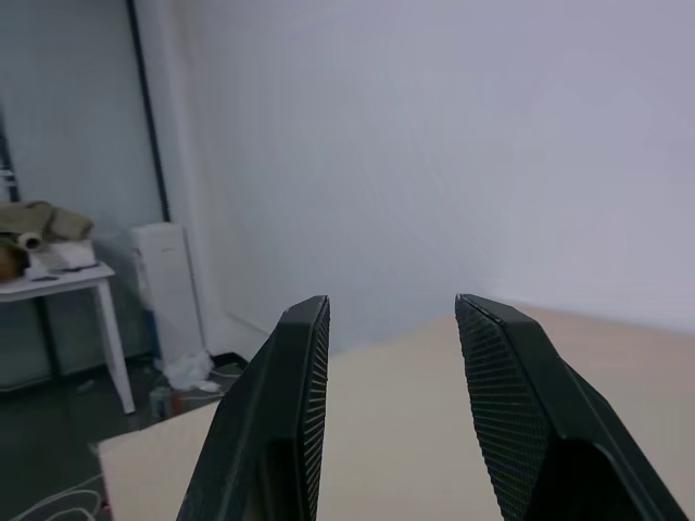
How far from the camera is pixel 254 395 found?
0.064 m

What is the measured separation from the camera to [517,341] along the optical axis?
0.071 m

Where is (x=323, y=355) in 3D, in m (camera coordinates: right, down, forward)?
(-0.004, 0.017, 0.079)

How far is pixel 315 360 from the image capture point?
72 mm

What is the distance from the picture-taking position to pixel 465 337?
0.312 feet

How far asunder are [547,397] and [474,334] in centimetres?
2.7

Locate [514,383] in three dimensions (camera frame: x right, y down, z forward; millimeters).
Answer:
(28, 20, 69)

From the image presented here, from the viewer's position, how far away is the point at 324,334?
0.085 metres

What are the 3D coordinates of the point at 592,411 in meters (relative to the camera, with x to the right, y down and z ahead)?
(0.036, 0.022, 0.061)

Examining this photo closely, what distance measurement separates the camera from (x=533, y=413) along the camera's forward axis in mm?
63

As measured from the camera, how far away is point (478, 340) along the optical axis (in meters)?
0.086

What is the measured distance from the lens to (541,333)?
7.3cm

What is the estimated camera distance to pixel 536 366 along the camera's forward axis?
67 millimetres

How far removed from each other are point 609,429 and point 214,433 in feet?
0.186
